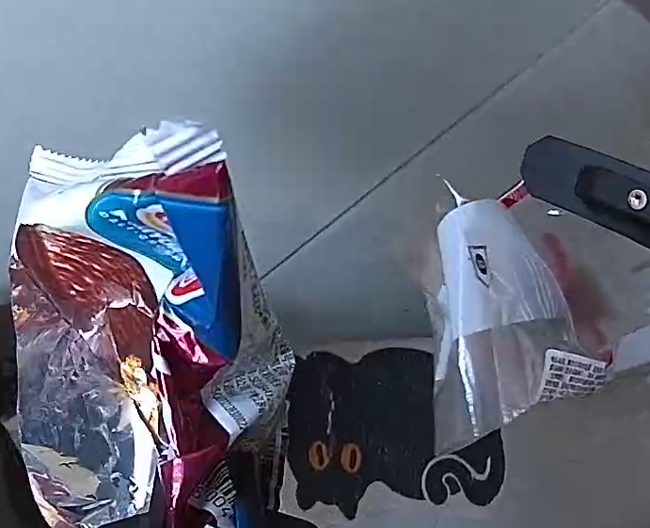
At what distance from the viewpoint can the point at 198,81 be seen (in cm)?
22.6

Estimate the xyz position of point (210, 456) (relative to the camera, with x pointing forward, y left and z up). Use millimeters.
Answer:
(92, 19, -32)

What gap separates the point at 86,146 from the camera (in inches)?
9.77

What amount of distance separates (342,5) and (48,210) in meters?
0.14

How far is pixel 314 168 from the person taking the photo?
1.057ft

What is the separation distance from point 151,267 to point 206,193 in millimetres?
15

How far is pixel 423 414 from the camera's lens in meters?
0.99

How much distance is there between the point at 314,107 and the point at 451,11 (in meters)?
0.08

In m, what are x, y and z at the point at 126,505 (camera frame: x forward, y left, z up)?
(0.101, 0.038, -0.047)

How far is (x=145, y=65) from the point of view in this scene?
20.7 centimetres

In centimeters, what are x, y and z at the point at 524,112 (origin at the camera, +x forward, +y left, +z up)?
(29.9, -11.2, 8.4)

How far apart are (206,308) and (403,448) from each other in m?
0.92

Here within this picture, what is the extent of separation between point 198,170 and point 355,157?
22.8cm

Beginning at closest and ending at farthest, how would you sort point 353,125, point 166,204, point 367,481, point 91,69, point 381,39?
point 166,204 < point 91,69 < point 381,39 < point 353,125 < point 367,481

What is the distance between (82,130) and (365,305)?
486 millimetres

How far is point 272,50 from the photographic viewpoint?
0.22m

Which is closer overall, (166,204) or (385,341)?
(166,204)

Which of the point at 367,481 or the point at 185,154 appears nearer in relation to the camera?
the point at 185,154

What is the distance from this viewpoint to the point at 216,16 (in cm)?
19.1

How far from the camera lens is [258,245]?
418 millimetres

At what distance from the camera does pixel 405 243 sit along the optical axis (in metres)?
0.48

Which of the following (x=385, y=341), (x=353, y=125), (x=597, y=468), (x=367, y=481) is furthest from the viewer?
(x=597, y=468)

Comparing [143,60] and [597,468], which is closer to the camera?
[143,60]
